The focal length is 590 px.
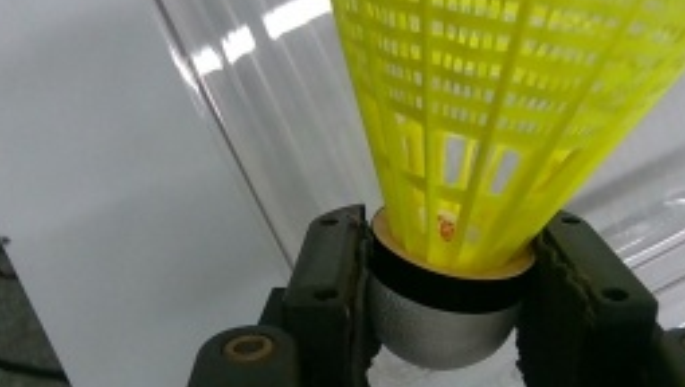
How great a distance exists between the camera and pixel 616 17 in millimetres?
60

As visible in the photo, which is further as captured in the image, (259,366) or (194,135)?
(194,135)

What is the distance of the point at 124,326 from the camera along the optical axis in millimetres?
189

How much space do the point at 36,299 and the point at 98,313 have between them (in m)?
0.02

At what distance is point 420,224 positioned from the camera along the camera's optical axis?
0.08m

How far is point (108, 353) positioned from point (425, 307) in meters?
0.14

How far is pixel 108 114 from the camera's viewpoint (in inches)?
7.57

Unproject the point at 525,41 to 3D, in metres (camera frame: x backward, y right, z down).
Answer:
(-0.062, 0.020, -0.016)

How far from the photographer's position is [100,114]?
19.2 cm

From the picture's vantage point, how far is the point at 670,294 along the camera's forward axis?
186 mm

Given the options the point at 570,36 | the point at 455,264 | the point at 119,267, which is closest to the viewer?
the point at 570,36

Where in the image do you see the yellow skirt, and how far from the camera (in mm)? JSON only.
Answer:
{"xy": [533, 63], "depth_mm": 64}

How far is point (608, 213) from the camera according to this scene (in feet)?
0.61

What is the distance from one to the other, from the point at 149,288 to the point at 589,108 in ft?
0.52

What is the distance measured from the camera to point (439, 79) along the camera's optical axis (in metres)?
0.07

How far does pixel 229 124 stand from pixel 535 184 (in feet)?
0.43

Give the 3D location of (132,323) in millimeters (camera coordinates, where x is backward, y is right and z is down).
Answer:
(-189, -66, 42)

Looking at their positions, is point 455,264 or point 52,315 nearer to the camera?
point 455,264
